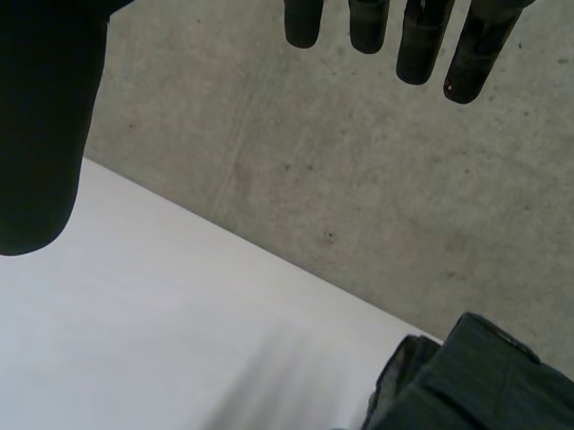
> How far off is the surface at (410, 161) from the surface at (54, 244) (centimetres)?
~50.9 centimetres
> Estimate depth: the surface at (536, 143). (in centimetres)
~58.4 centimetres
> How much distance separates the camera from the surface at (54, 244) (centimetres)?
~50.8 centimetres
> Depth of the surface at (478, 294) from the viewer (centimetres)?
~65.3 centimetres
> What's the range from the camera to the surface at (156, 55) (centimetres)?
~72.7 centimetres
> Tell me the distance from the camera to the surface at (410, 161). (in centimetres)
~64.1 centimetres
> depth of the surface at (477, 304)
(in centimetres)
~65.7 centimetres
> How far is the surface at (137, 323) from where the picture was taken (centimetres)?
~43.6 centimetres
